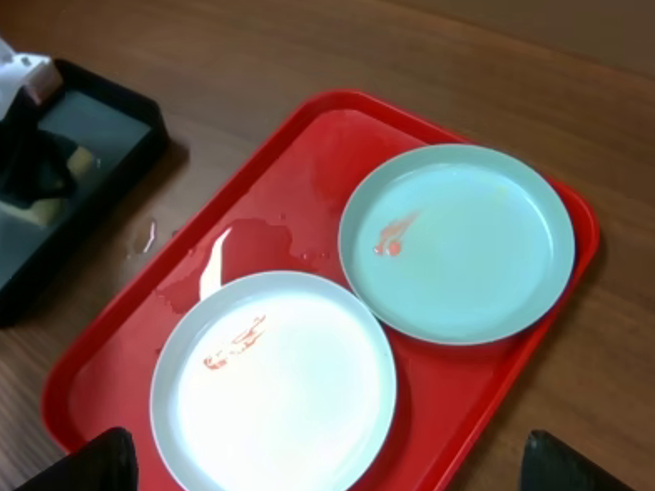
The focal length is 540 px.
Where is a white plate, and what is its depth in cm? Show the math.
Pixel: (274, 369)
Edges: (151, 396), (395, 396)
Apparent size = 395 − 151 = 244 px
True size ≈ 18.3 cm
Distance = focal length × true size / apparent size = 540 × 18.3 / 244 = 40.5 cm
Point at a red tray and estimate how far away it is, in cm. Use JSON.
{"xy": [278, 202], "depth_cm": 49.8}
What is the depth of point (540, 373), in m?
0.394
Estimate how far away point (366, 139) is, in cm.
51.8
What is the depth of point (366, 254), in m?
0.456
